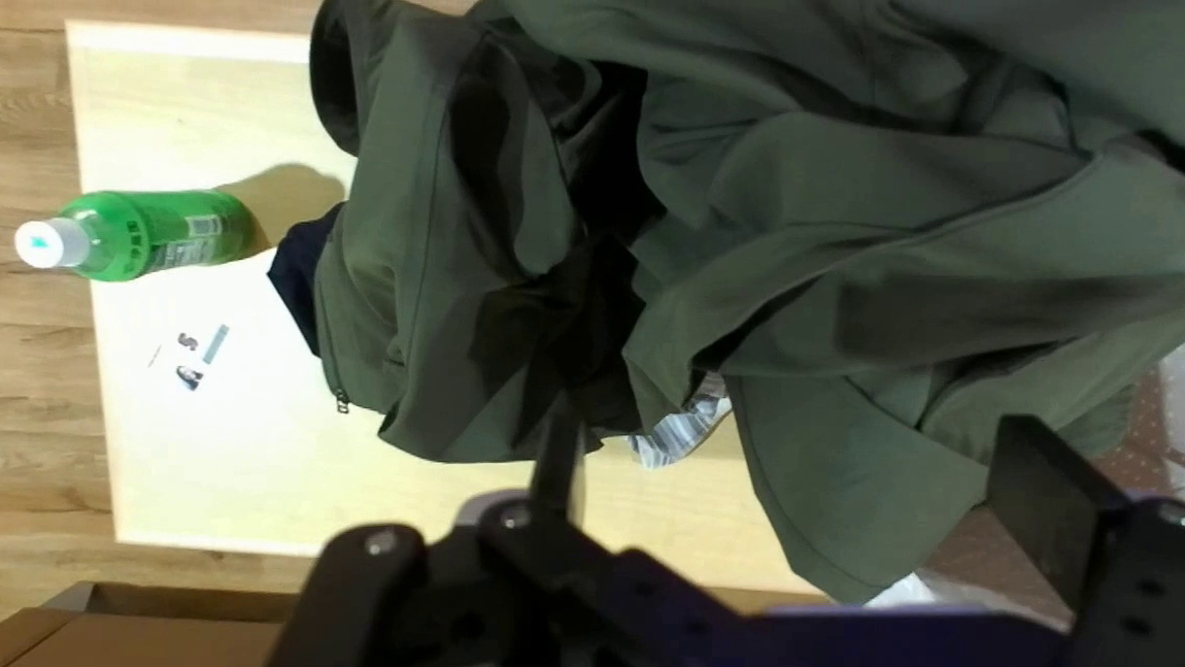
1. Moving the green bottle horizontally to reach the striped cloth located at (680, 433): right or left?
Right.
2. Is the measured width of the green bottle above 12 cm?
No.
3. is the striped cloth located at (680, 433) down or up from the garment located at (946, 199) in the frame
Down.
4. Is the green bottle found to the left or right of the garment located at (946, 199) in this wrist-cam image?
Left.
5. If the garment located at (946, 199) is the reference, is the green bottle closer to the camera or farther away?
Farther.
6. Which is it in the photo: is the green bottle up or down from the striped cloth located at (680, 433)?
Up.
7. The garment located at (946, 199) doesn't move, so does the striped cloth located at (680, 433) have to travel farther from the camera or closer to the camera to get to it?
Closer.
